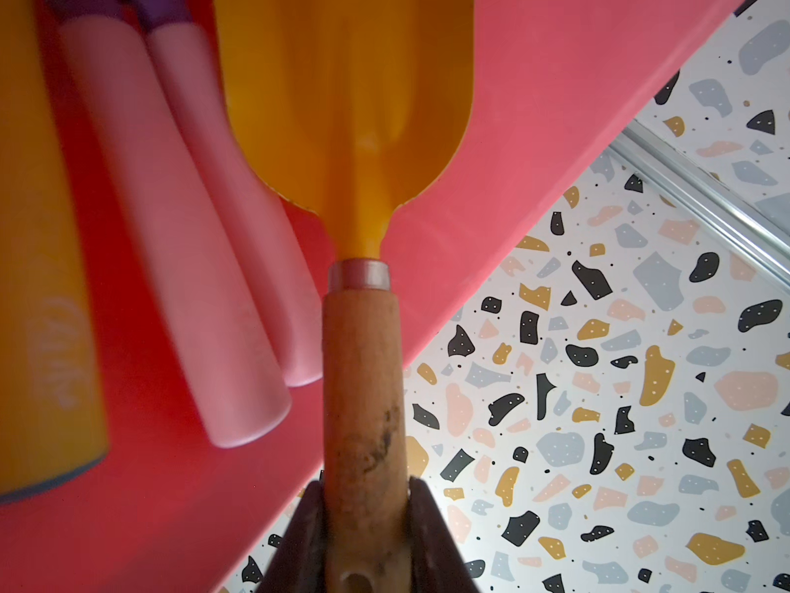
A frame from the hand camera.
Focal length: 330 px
What forward advance puts the fingertips level with the yellow trowel near (360, 334)? Measure in inches.
0.3 in
What's the vertical misalignment between the gripper heading and the yellow trowel near (360, 334), seen in the wrist cam?
(1) up 1.8 in (2) down 1.8 in
(1)
